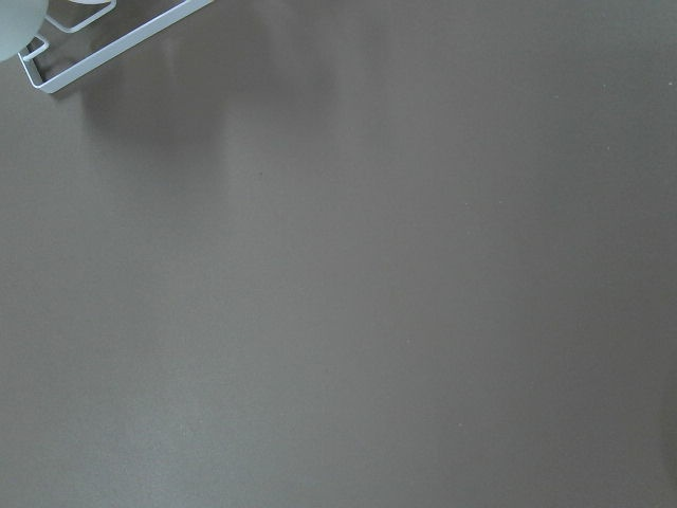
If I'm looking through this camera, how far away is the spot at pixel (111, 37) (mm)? Roughly 372 mm
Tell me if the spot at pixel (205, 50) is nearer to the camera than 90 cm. Yes
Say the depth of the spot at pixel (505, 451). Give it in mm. Roughly 348 mm
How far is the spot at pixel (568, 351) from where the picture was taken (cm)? Roughly 34.2 cm
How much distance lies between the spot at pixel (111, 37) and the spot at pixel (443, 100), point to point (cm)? Roughly 25.4 cm
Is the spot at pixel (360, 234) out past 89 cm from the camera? No
